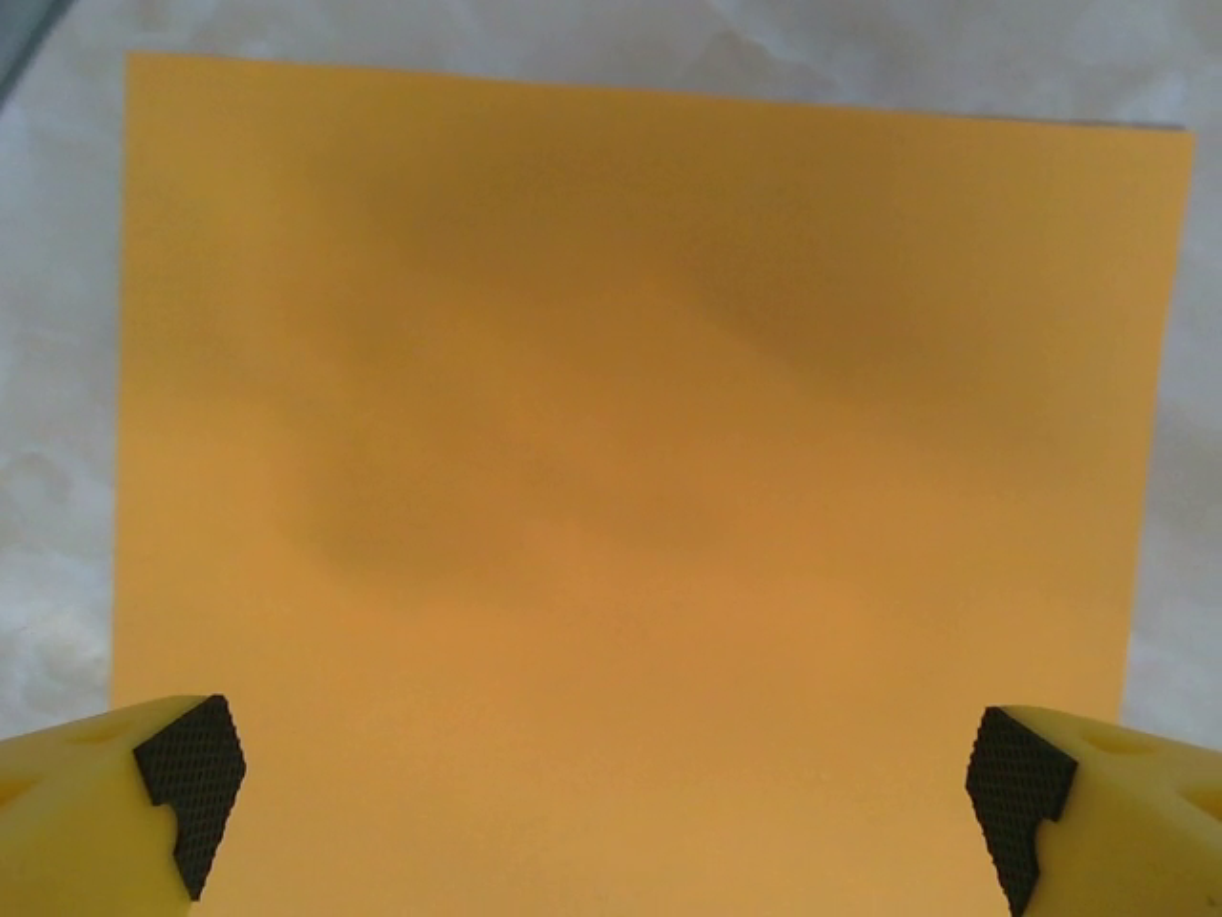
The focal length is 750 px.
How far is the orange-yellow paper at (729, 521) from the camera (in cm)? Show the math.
Actual size: about 19.9 cm
Edge pixels: (120, 481), (1135, 548)
Apparent size = sqrt((1135 - 120)^2 + (548 - 481)^2) = 1017 px
Depth = focal length * actual size / apparent size = 750 * 19.9 / 1017 = 14.7 cm
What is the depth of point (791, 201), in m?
0.142
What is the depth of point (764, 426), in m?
0.145
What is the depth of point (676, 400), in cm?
14.4
